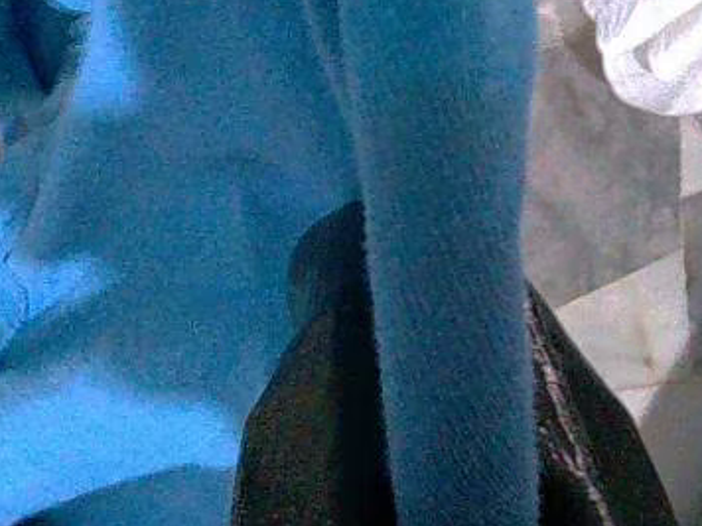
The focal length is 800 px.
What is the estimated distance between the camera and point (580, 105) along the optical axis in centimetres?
96.9

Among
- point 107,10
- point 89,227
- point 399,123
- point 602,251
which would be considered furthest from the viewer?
point 602,251

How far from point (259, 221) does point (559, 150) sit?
0.89 metres

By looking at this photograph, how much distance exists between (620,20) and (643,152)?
1.032 feet

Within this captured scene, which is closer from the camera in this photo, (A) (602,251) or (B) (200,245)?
(B) (200,245)

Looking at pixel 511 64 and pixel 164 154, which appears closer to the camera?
pixel 511 64

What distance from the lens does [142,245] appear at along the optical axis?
4.72 inches

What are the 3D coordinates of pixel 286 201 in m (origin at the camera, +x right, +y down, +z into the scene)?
(-0.008, -0.008, 0.105)

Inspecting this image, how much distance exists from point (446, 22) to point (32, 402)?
0.336ft

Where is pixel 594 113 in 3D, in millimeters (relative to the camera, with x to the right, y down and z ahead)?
(298, -184, 973)

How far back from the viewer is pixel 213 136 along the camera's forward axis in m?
0.11

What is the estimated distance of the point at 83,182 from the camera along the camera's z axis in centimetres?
12.0

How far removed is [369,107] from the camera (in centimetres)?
6.1

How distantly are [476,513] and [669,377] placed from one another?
964 mm

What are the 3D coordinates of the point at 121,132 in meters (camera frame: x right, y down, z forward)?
(-0.033, -0.018, 0.112)

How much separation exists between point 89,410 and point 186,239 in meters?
0.03

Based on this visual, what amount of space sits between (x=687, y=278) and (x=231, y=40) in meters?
0.98

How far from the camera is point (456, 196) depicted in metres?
0.06

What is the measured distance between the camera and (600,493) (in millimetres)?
63

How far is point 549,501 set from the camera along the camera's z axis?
0.06m

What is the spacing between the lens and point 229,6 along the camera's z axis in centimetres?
9.3

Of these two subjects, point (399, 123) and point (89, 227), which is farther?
point (89, 227)

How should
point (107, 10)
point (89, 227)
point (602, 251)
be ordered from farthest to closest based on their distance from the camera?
point (602, 251), point (89, 227), point (107, 10)
